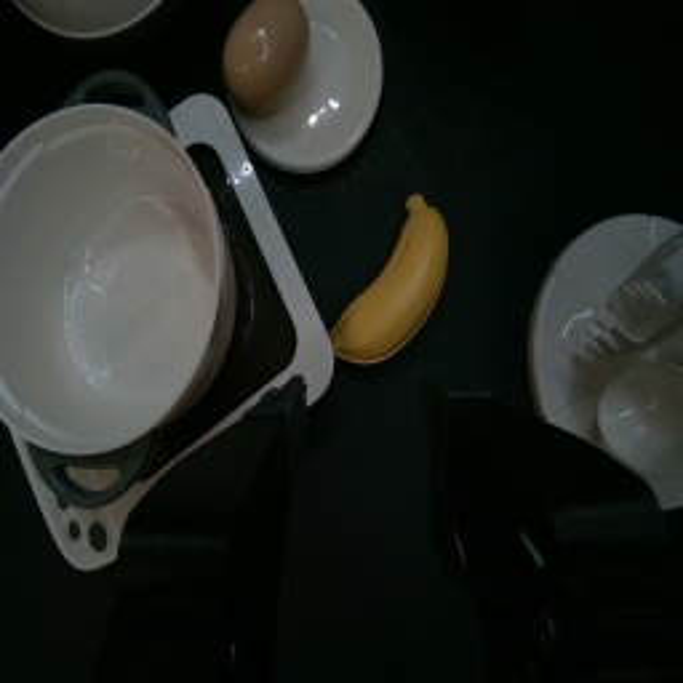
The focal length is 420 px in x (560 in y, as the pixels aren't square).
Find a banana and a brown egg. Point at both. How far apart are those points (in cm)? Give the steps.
Banana: at (390, 310), depth ≈ 23.5 cm
Brown egg: at (268, 49), depth ≈ 24.2 cm
Difference across the image ≈ 13.4 cm
Depth difference = 24.2 - 23.5 = 0.7 cm
Total distance = sqrt(difference across the image^2 + depth difference^2) = sqrt(13.4^2 + 0.7^2) = 13.4 cm
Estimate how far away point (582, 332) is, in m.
0.239
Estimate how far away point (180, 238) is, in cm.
23.9
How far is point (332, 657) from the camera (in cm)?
24.1
